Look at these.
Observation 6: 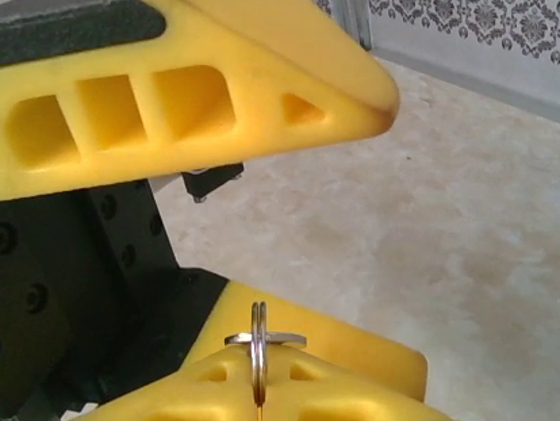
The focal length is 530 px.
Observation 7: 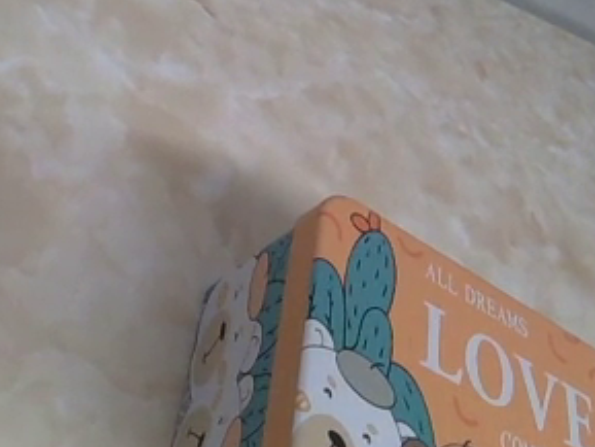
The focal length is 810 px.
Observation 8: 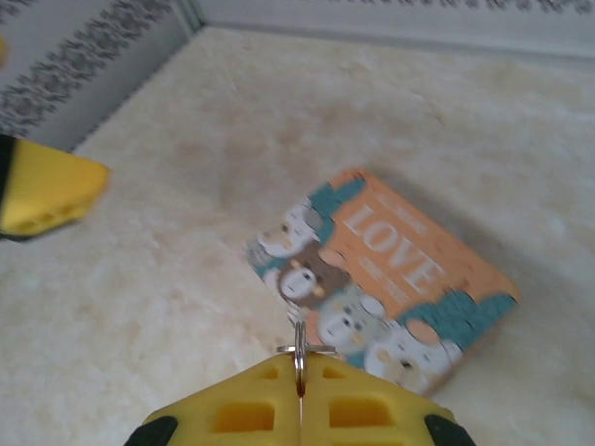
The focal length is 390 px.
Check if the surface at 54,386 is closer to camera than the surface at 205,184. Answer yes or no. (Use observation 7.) yes
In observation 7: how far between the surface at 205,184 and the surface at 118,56 Just about 2.6 in.
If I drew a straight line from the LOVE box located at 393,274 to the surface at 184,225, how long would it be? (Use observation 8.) Looks like 11.0 in.
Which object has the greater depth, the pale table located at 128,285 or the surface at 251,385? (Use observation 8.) The pale table located at 128,285, by depth.
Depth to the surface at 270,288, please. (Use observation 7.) Somewhere near 10.7 in.
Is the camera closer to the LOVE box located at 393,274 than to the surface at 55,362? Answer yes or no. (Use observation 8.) yes
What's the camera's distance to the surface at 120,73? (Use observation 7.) I'd estimate 13.4 in.
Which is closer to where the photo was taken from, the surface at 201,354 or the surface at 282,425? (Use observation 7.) It looks like the surface at 282,425 is nearer.
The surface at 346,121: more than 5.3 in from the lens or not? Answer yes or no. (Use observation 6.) no
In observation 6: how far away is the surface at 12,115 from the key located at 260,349 Around 2.0 in.
